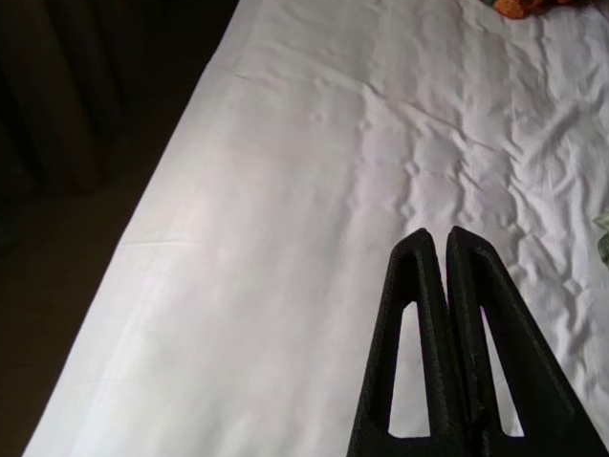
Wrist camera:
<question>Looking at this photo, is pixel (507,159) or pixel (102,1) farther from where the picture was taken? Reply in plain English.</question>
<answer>Of pixel (507,159) and pixel (102,1), the one sitting further away is pixel (102,1).</answer>
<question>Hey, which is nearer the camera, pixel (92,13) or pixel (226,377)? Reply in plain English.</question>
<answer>Of pixel (92,13) and pixel (226,377), the camera is closer to pixel (226,377).</answer>
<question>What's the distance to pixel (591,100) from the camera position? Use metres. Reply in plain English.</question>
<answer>From the viewpoint of this photo, pixel (591,100) is 0.8 m away.</answer>
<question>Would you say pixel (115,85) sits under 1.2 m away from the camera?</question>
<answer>no</answer>
